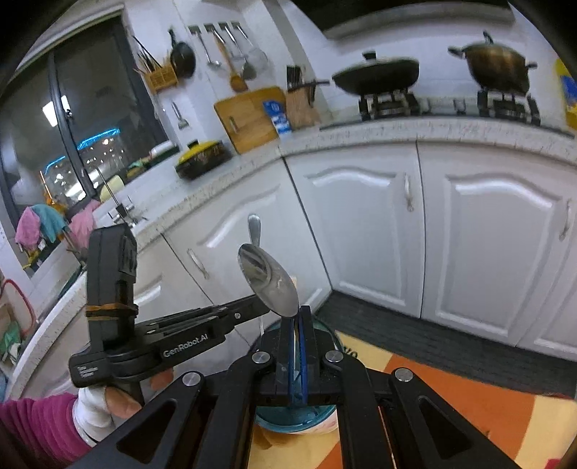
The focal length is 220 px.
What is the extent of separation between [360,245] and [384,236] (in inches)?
4.54

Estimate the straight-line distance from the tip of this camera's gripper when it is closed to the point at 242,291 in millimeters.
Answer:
609

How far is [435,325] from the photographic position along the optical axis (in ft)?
2.374

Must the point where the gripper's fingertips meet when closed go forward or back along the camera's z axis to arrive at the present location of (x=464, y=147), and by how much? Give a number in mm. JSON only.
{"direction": "forward", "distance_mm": 186}

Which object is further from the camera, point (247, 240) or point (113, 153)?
point (113, 153)

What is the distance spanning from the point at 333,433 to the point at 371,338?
66.7 centimetres

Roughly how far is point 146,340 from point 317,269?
0.881 meters

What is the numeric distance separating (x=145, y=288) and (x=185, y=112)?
926 mm

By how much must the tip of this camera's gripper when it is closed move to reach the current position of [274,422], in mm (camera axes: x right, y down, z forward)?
(-16, 123, 41)

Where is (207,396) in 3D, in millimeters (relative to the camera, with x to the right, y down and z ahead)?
(-28, 48, 62)

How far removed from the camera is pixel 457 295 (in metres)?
0.561

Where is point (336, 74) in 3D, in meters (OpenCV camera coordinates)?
(0.150, -0.588, 0.530)

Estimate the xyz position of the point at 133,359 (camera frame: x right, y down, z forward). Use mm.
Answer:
(-89, 58, 94)

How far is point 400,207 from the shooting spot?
21.25 inches

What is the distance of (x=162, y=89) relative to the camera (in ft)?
2.432

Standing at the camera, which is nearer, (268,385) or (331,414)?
(268,385)

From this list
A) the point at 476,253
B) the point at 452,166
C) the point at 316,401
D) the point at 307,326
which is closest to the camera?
the point at 316,401

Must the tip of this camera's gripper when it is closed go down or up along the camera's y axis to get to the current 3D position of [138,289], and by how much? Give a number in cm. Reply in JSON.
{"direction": "down", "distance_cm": 4.9}

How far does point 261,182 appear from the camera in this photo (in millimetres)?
677

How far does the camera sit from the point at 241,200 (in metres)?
0.641

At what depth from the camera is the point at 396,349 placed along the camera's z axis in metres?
0.737

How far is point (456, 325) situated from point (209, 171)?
115.4cm

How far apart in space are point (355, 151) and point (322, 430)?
589mm

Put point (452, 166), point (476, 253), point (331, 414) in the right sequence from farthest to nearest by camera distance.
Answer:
point (476, 253) > point (452, 166) > point (331, 414)

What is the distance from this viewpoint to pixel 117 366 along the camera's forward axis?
0.292ft

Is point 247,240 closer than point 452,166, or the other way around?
point 452,166

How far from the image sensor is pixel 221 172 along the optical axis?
618 millimetres
